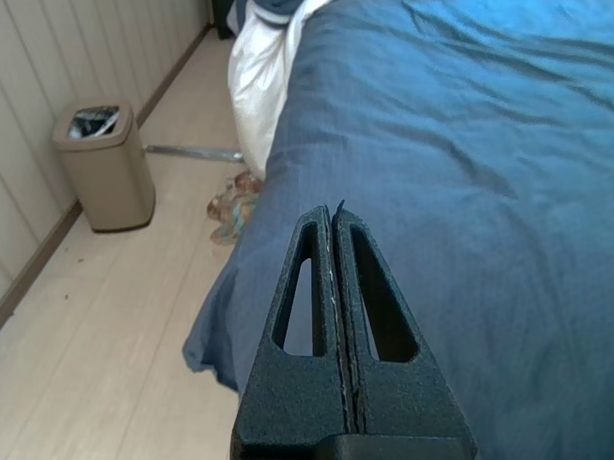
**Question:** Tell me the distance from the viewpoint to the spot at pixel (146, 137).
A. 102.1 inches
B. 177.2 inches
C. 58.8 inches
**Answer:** C.

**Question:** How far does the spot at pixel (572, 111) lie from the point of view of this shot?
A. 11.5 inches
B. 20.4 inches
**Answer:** B.

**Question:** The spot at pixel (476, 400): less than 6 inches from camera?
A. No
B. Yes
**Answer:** A.

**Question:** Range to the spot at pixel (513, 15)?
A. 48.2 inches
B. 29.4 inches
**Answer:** B.

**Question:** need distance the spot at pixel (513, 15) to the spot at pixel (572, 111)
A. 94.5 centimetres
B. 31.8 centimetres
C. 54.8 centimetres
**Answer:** B.

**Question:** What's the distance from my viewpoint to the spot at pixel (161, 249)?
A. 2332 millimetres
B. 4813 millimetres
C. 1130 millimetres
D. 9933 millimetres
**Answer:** C.

